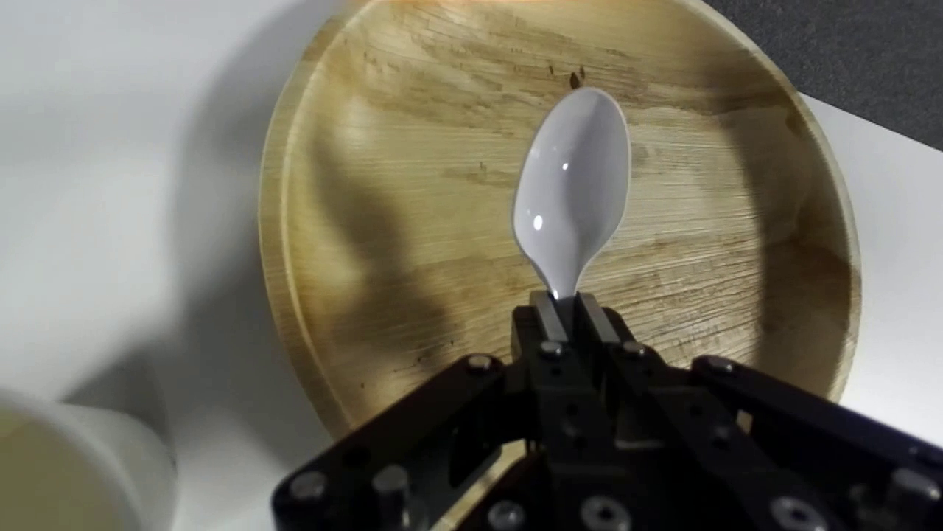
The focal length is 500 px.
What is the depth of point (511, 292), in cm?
20.1
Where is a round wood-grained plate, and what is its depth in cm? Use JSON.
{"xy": [692, 176], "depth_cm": 24.3}
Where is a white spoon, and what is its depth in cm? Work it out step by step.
Position in the image: (575, 173)
Opposite edges: (540, 277), (609, 94)
Size in the image = √((609 - 540)² + (277 - 94)²) = 196 px
Real size ≈ 6.3 cm
Depth = focal length · real size / size in the image = 500 · 6.3 / 196 = 16.1 cm
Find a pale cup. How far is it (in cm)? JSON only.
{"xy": [144, 472], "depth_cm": 14.5}
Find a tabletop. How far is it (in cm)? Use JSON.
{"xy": [88, 184], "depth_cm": 16.3}
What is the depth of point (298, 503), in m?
0.079
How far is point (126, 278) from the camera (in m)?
0.162
